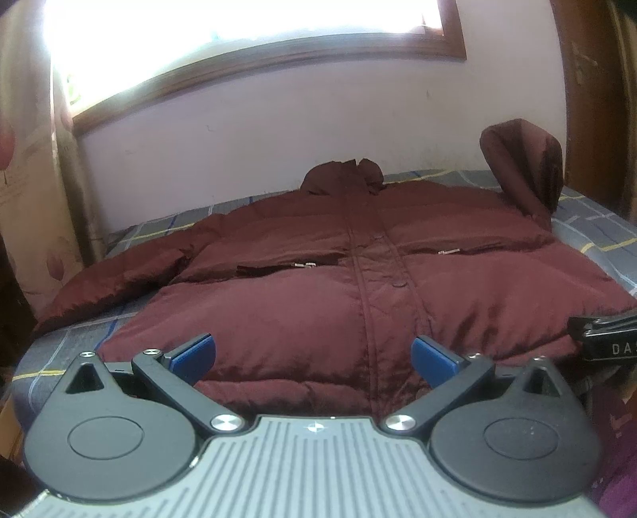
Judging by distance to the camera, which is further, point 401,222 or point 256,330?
point 401,222

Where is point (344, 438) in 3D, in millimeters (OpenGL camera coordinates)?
(6, -36, -56)

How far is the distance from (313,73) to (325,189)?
34.0cm

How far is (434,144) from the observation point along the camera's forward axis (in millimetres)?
756

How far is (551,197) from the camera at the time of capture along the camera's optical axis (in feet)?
1.328

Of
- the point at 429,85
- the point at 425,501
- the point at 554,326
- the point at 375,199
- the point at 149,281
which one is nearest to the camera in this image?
the point at 425,501

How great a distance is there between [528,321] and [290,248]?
0.946ft

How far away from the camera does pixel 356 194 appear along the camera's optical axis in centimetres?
55.1

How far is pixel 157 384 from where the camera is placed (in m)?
0.071

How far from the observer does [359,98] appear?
0.677 meters

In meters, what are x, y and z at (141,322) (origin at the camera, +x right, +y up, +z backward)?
(-0.188, -0.058, -0.273)

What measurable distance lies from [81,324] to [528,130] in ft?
2.773

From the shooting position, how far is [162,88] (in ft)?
1.900

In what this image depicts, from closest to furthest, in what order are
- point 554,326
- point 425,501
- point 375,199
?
point 425,501, point 554,326, point 375,199

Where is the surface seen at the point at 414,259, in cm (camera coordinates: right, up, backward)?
(10.7, 1.0, -31.9)

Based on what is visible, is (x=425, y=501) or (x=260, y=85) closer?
(x=425, y=501)

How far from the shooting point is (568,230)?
0.382m

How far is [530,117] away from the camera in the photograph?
0.741 metres

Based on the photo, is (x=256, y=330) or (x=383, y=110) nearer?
(x=256, y=330)

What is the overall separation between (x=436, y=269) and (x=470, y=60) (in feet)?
2.628

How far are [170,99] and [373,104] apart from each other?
52.8 centimetres

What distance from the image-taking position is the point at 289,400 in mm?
188

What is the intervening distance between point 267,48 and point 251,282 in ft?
2.048
